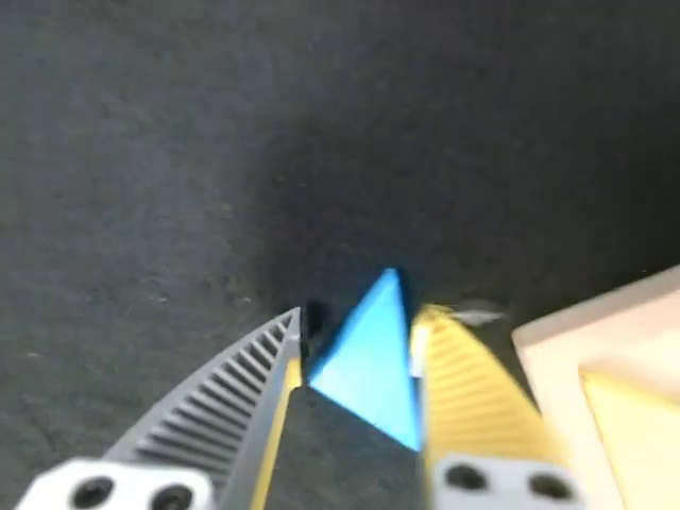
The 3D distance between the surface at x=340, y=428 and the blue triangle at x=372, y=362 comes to 0.022 metres.
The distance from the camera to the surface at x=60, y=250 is 0.105 metres.
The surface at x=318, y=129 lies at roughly 0.093 metres from the camera.
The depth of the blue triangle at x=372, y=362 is 0.108 metres.
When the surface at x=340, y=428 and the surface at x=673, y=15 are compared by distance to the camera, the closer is the surface at x=673, y=15.
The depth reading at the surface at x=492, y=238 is 0.099 metres.
